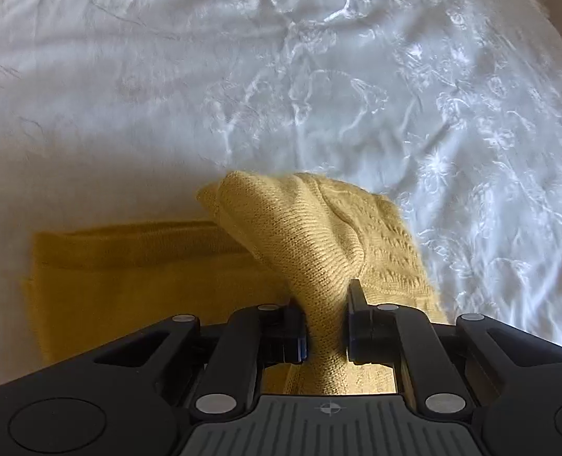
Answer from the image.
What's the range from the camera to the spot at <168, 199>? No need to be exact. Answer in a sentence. It's roughly 9 inches from the lens.
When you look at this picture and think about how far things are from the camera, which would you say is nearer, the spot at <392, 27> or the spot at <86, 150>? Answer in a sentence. It's the spot at <86, 150>.
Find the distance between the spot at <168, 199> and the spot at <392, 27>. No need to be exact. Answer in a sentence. I get 14 inches.
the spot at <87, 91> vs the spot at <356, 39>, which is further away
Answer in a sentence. The spot at <356, 39> sits farther back.
